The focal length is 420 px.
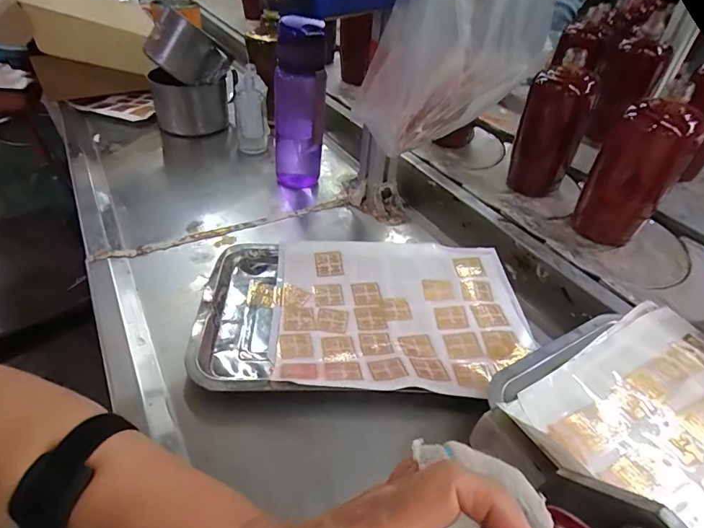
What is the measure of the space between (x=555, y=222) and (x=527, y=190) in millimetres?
67

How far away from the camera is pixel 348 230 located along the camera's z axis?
1.960ft

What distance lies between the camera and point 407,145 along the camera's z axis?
457 mm

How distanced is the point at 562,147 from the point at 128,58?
76.0cm

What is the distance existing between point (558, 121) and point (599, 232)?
0.509 feet

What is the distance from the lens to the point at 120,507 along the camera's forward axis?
21.4 cm

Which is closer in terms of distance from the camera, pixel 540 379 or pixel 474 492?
pixel 474 492

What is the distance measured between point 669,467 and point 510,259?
29.6cm

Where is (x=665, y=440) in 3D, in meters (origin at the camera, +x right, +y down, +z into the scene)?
(0.234, 0.132, 0.330)

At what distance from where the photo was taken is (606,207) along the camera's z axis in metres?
0.55

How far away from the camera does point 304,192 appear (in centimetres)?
65.1

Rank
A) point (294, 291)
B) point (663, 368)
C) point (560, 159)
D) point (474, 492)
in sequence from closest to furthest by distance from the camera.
point (474, 492) → point (663, 368) → point (294, 291) → point (560, 159)

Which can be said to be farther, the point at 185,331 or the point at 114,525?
the point at 185,331

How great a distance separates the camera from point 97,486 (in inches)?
8.60

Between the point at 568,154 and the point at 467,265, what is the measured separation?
22.8cm

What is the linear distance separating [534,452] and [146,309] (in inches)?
15.43

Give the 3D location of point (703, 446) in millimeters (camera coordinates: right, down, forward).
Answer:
(260, 135, 328)

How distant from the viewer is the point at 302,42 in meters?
0.53

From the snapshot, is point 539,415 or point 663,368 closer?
point 539,415

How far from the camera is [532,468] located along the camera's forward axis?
0.994 feet

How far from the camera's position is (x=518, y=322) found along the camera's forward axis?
455 millimetres

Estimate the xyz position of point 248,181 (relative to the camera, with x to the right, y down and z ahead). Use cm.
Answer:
(-17.6, -13.9, 70.1)

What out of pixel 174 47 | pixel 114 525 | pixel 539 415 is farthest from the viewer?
pixel 174 47
